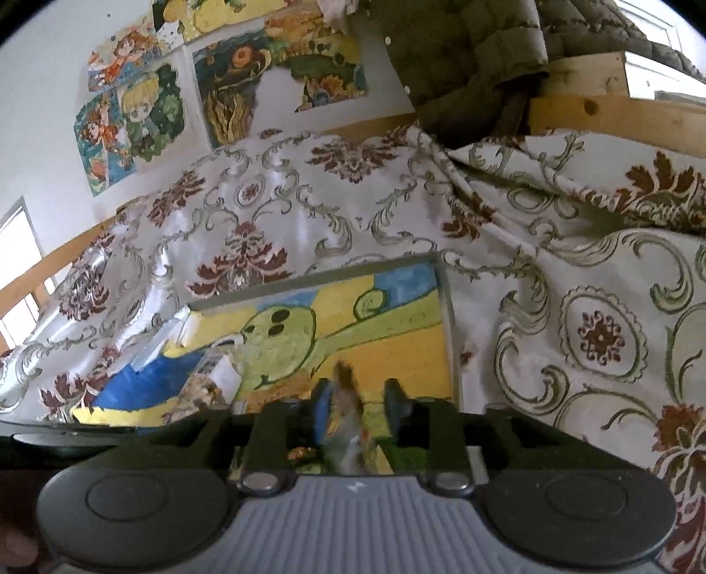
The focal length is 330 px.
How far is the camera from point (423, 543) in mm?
40

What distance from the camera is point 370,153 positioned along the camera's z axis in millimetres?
549

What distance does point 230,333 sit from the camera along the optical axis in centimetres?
37.5

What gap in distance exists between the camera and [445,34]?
0.456 m

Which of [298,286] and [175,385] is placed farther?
[298,286]

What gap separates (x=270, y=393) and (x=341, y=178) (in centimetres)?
38.9

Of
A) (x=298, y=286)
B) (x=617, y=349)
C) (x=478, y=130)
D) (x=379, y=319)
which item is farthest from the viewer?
(x=478, y=130)

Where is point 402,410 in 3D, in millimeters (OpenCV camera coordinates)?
(14, 32, 96)

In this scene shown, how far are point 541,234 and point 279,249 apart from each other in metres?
0.365

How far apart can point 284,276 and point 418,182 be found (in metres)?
0.270

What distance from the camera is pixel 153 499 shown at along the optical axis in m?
0.043

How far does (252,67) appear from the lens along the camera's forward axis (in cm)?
77.9

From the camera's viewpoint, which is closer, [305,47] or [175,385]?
[175,385]

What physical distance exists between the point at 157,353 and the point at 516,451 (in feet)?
1.352

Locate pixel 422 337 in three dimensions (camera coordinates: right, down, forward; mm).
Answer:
(55, 25, 273)

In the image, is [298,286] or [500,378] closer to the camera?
[500,378]

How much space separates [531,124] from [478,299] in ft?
1.321

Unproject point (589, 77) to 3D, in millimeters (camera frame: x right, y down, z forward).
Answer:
(331, -327, 288)

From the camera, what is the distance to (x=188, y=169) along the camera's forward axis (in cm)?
66.0

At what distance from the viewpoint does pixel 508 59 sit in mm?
358

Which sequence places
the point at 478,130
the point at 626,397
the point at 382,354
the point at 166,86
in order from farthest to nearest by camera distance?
1. the point at 166,86
2. the point at 478,130
3. the point at 382,354
4. the point at 626,397

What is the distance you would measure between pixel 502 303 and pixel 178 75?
1.146 meters

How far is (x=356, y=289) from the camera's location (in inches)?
13.96
